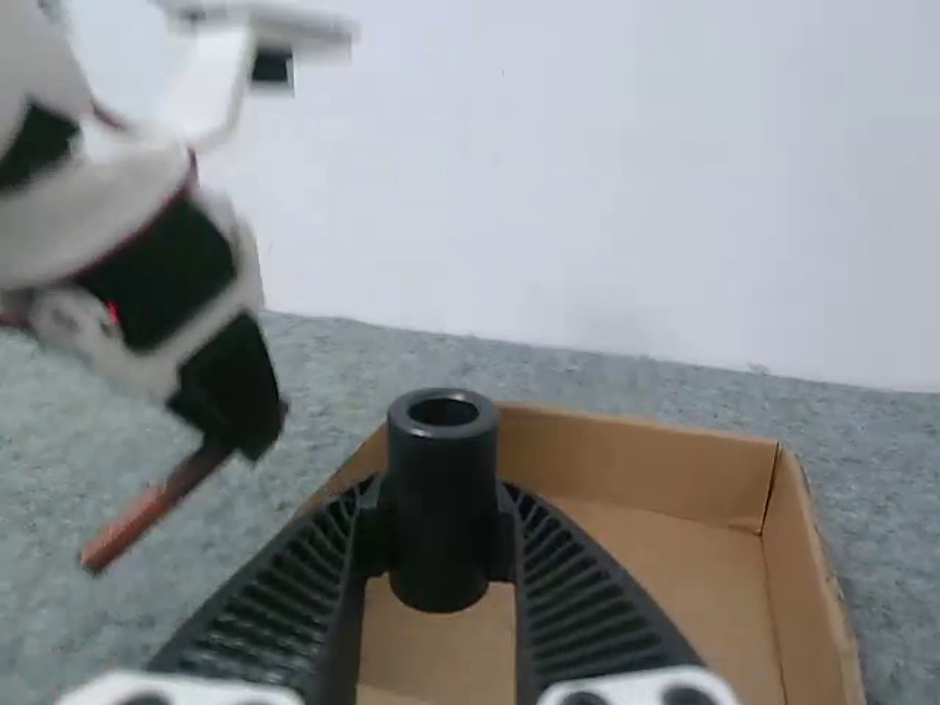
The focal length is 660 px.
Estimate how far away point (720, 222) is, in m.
0.40
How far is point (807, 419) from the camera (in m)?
0.37
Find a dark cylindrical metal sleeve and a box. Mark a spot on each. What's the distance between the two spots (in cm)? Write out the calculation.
Dark cylindrical metal sleeve: at (438, 488), depth ≈ 10.5 cm
Box: at (702, 513), depth ≈ 27.6 cm
Difference across the image ≈ 10.8 cm
Depth difference = 27.6 − 10.5 = 17.1 cm
Distance = √(difference across the image² + depth difference²) = √(10.8² + 17.1²) = 20.2 cm
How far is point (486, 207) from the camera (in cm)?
45.1
